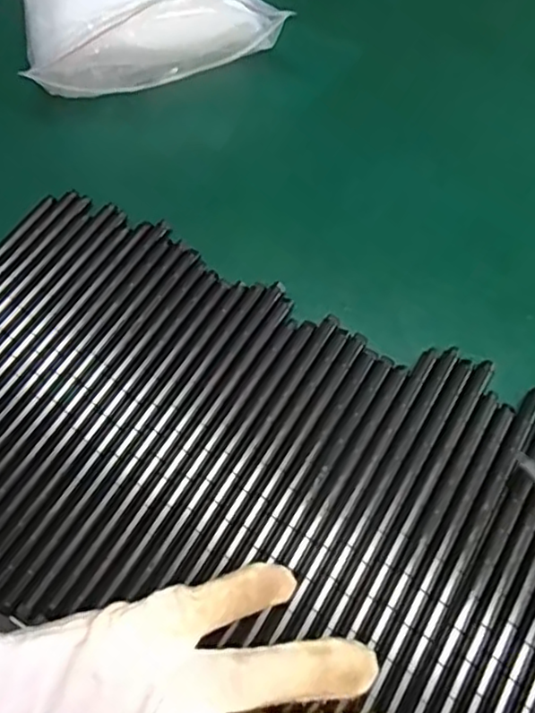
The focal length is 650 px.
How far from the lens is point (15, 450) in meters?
0.290

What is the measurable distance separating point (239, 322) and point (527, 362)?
0.133m

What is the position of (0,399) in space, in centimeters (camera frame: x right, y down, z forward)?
(-12.3, 1.9, 30.0)

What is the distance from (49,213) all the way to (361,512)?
0.221 metres

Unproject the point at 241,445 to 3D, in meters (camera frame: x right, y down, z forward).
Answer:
(-0.011, 0.039, 0.286)

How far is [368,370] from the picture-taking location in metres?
0.299

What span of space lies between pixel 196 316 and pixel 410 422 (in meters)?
0.111

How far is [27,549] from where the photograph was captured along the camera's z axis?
0.893 feet

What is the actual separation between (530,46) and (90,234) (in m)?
0.315

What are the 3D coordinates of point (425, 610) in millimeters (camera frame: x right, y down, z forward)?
(60, 96, 256)

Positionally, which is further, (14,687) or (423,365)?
(423,365)

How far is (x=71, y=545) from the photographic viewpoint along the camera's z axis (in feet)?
0.894

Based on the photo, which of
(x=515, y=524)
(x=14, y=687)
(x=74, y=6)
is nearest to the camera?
(x=14, y=687)

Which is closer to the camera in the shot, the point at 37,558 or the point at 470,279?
the point at 37,558

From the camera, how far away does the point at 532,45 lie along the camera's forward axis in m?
0.425

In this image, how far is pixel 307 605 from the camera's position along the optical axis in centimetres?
25.9

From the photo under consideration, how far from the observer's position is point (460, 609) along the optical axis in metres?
0.256

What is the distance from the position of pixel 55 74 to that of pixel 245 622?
0.297 meters

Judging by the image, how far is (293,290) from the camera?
0.321 meters

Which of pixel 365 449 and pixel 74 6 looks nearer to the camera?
pixel 365 449

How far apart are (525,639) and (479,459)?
6.8cm

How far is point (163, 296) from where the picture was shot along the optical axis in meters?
0.319

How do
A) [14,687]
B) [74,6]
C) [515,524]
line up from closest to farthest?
[14,687] < [515,524] < [74,6]
